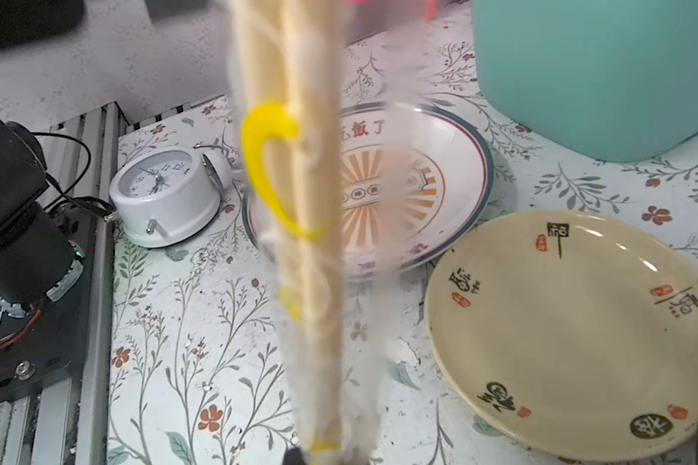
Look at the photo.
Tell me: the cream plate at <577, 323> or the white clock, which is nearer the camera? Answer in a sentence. Comparing the cream plate at <577, 323> with the white clock, the nearer to the camera is the cream plate.
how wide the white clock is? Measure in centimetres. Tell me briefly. The estimated width of the white clock is 10.2 centimeters.
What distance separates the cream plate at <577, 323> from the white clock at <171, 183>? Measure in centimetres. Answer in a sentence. The real-world distance between the cream plate at <577, 323> and the white clock at <171, 183> is approximately 32.4 centimeters.
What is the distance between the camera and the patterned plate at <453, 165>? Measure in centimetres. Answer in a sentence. Seen from the camera, the patterned plate at <453, 165> lies at a depth of 38.8 centimeters.
